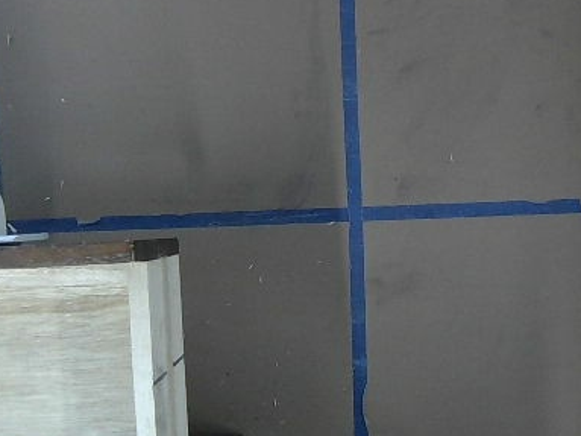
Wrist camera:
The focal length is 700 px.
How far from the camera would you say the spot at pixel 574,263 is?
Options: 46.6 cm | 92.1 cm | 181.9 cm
46.6 cm
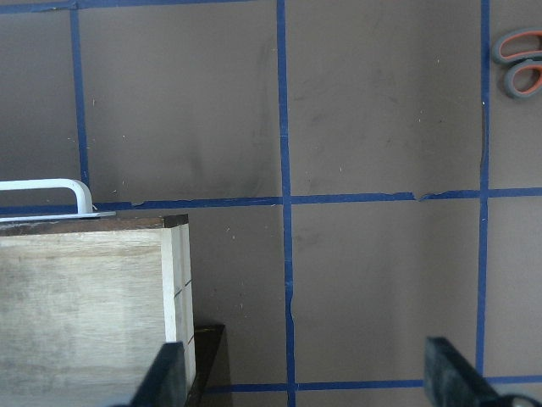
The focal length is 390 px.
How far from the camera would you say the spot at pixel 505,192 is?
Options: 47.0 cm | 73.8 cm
47.0 cm
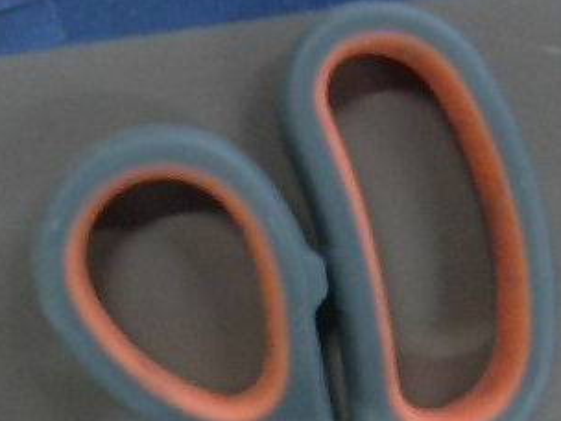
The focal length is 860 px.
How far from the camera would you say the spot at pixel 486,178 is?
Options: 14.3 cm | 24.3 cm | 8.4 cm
14.3 cm
